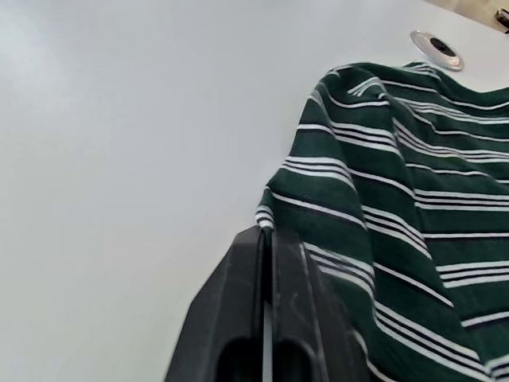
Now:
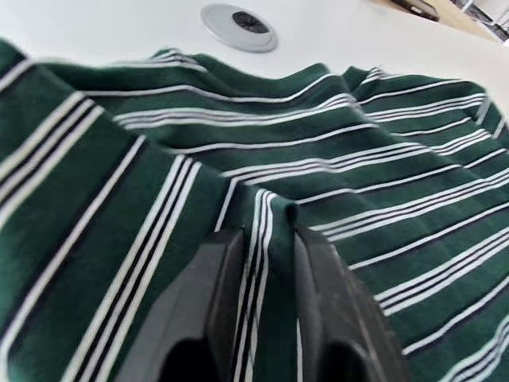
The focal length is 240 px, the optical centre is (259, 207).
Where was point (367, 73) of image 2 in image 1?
out of view
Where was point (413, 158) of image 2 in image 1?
out of view
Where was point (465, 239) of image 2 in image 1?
out of view
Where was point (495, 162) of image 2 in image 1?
out of view
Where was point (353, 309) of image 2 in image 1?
on the gripper
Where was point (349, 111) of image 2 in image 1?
out of view
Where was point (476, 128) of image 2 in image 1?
out of view
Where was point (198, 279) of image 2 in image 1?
on the gripper
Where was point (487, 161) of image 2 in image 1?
out of view
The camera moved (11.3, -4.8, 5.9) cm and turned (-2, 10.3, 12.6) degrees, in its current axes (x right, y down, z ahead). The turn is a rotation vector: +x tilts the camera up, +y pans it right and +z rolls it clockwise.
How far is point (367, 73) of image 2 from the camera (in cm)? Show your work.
Match in image 1: out of view, so can't triangulate
Depth by eye ≈ 19.9 cm
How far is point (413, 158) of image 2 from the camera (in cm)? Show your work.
Match in image 1: out of view, so can't triangulate
Depth by eye ≈ 14.8 cm
